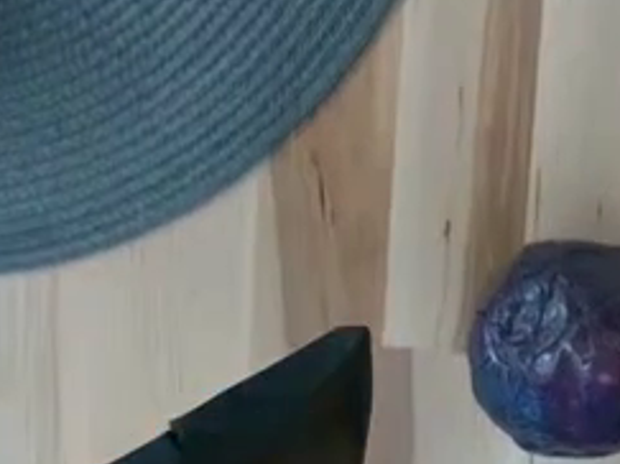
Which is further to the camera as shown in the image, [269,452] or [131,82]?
[131,82]

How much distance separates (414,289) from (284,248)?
4.4 centimetres

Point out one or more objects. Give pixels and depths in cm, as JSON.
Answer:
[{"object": "purple plum", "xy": [580, 345], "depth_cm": 20.7}]

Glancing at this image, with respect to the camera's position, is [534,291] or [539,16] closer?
[534,291]

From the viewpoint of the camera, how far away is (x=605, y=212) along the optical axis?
0.822 ft

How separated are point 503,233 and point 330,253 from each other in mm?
57

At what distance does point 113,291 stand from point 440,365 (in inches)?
4.36

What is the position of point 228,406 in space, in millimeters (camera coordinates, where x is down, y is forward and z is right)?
(17, 84, -7)

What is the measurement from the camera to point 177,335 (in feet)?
0.959

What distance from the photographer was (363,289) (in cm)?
27.4

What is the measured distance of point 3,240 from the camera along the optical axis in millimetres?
304

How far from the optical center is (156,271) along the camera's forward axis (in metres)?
0.292

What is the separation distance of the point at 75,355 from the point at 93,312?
1.6cm

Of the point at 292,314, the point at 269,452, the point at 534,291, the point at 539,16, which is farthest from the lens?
the point at 292,314

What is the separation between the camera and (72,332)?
0.990ft

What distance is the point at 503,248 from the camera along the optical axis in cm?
26.0

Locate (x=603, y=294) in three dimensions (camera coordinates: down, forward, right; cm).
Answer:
(1.7, 21.0, 7.7)

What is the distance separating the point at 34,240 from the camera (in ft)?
0.989
